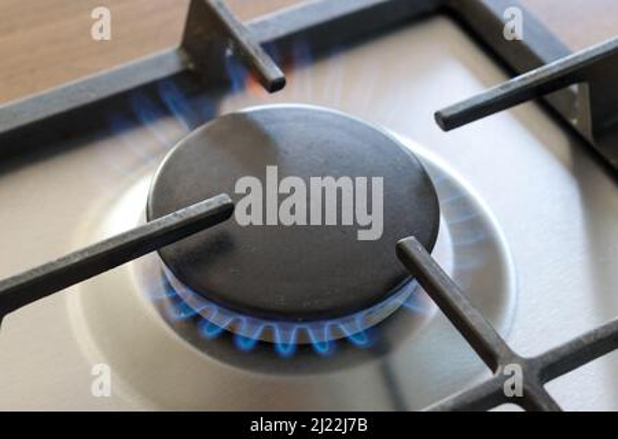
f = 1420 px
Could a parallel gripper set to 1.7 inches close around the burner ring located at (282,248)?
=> no
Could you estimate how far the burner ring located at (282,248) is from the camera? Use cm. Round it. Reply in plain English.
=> In this image, the depth of the burner ring located at (282,248) is roughly 36 centimeters.
